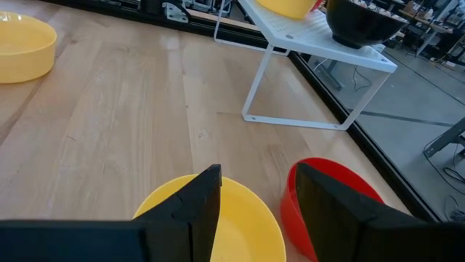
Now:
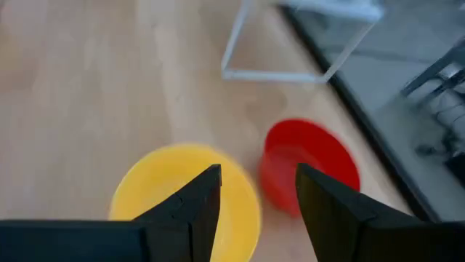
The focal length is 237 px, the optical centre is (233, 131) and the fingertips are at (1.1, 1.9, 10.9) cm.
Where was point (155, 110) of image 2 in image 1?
[178, 146]
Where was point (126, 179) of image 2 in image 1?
[144, 201]
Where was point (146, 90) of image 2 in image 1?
[171, 127]
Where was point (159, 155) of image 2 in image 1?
[177, 181]
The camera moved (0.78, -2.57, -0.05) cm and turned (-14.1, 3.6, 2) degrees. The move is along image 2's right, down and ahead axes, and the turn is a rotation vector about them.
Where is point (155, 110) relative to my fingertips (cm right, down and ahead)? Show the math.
Same point in image 1: (178, 146)
Lens distortion: small
Without the rotation = (178, 146) rotated by (14.1, -3.6, -2) degrees = (161, 89)
Parallax in y = 89 - 110 = -21 px
Pixels from centre = 89 - 131 = -42 px
Depth = (focal length × move down - pixels from centre × move ahead) / parallax = (237 × (-2.57) - (-42) × (-0.05)) / (-21) = (-609.09 - 2.1) / (-21) = -611.19 / (-21) = 29.1 cm
Right of the camera = (x - centre x) × depth / focal length = (155 - 233) × 29.1 / 237 = -9.6 cm
Down from the camera = (y - centre y) × depth / focal length = (110 - 131) × 29.1 / 237 = -2.6 cm
Offset = (right, down, depth) - fingertips = (-9.6, -2.6, 29.1) - (1.1, 1.9, 10.9) = (-10.7, -4.5, 18.2) cm
Between the fingers? no
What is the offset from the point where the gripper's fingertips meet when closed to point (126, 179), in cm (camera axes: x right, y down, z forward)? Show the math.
Same point in image 1: (144, 201)
Lens distortion: small
Without the rotation = (144, 201) rotated by (14.1, -3.6, -2) degrees = (132, 145)
Parallax in y = 145 - 179 = -34 px
Pixels from centre = 145 - 131 = 14 px
Depth = (focal length × move down - pixels from centre × move ahead) / parallax = (237 × (-2.57) - 14 × (-0.05)) / (-34) = (-609.09 - (-0.7)) / (-34) = -608.39 / (-34) = 17.9 cm
Right of the camera = (x - centre x) × depth / focal length = (126 - 233) × 17.9 / 237 = -8.1 cm
Down from the camera = (y - centre y) × depth / focal length = (179 - 131) × 17.9 / 237 = 3.6 cm
Offset = (right, down, depth) - fingertips = (-8.1, 3.6, 17.9) - (1.1, 1.9, 10.9) = (-9.2, 1.7, 7.0) cm
Between the fingers? no
